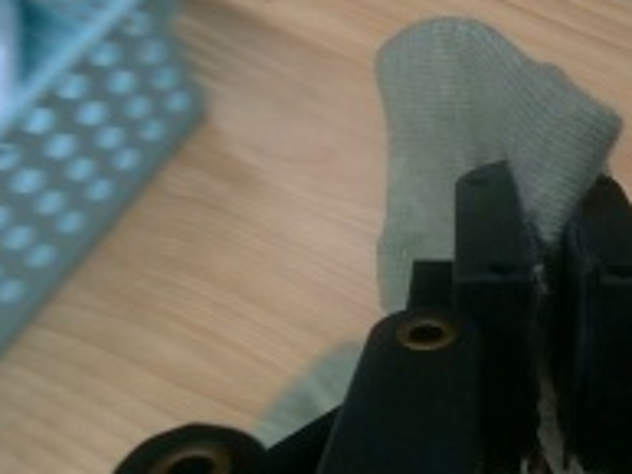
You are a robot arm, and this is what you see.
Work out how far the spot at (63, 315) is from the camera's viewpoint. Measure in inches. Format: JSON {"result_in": 11.3}
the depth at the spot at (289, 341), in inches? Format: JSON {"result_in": 10.5}
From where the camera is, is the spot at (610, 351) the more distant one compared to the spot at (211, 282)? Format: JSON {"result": false}
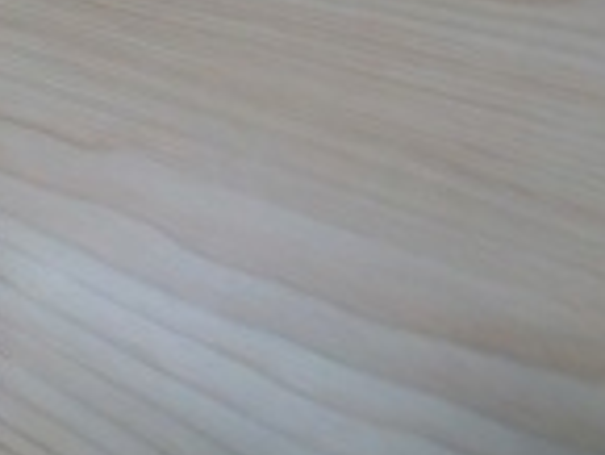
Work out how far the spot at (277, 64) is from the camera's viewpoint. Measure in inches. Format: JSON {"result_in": 9.4}
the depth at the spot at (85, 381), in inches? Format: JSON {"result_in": 7.4}
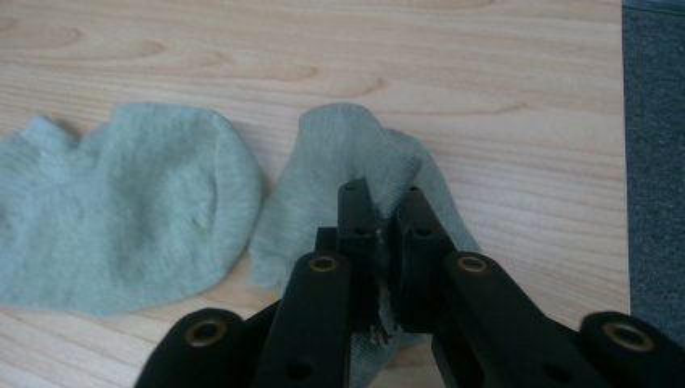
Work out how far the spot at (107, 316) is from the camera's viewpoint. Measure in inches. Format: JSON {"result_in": 5.3}
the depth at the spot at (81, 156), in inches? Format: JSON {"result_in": 6.0}
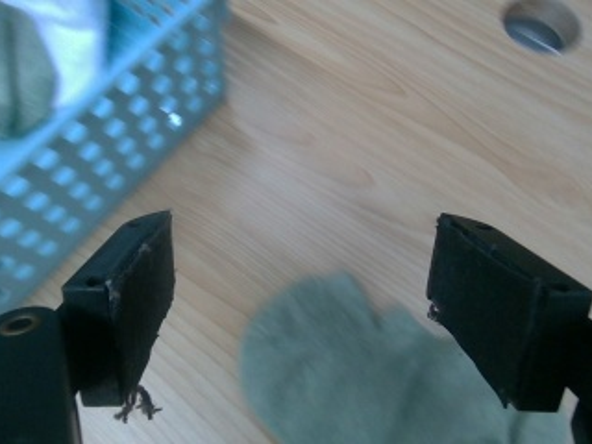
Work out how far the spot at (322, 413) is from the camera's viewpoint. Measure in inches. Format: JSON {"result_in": 7.1}
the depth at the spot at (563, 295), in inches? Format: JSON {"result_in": 2.7}
